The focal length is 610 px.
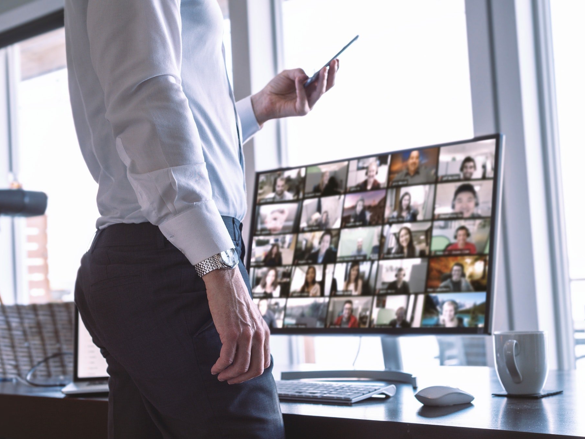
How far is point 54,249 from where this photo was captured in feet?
10.2

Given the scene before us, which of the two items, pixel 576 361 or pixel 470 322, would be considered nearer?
pixel 470 322

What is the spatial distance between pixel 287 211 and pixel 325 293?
0.26m

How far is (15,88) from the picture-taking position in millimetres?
3328

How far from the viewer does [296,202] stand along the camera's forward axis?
1568mm

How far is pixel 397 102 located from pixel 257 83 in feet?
1.72

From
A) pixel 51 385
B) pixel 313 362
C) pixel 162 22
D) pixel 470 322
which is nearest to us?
pixel 162 22

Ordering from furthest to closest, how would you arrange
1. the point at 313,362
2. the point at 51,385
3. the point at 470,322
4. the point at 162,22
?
the point at 313,362, the point at 51,385, the point at 470,322, the point at 162,22

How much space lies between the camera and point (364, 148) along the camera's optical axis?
7.14ft

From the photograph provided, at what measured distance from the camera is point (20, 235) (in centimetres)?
324

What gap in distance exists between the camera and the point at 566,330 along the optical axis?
5.64 ft

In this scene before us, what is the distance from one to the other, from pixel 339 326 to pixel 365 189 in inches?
13.1

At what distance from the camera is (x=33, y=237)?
3.19 metres

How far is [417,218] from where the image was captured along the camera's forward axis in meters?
1.35

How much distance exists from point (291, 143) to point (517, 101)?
935 mm

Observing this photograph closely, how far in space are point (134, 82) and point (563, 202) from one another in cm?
140

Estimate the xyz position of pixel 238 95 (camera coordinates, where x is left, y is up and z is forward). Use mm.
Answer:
(202, 460, 2264)

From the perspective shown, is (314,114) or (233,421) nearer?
(233,421)

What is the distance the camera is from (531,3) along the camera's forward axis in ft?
5.90

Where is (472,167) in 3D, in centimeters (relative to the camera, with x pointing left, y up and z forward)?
(-39, 11, 132)

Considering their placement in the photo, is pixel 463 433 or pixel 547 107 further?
pixel 547 107

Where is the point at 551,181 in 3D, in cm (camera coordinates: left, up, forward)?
(-75, 11, 175)

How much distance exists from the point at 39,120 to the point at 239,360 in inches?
114
